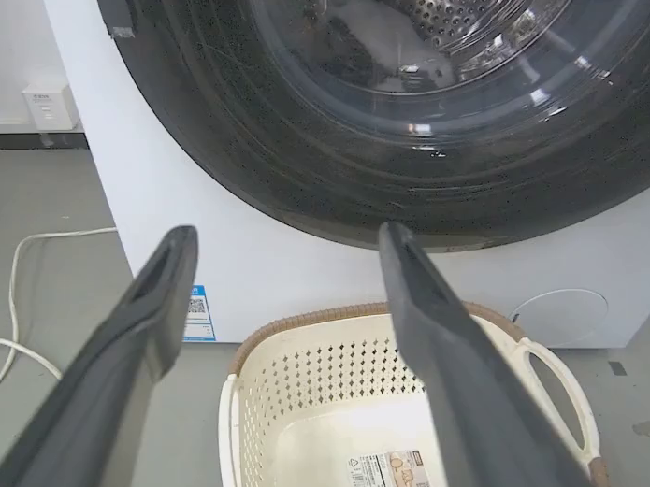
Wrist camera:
1. Of the two, point (74, 166) and point (175, 163), which one is farther back?
point (74, 166)
2. Of the two, point (112, 289) and point (105, 100), which one is farther back?
point (112, 289)
3. Of the two, point (31, 209) and point (470, 151), which one is farther back?
point (31, 209)
4. Depth of point (89, 34) from the viewer, in inches?
around 12.8 inches
5. Kindly provide the distance between point (31, 209) and point (89, 34). Measure in inches.
around 26.7 inches
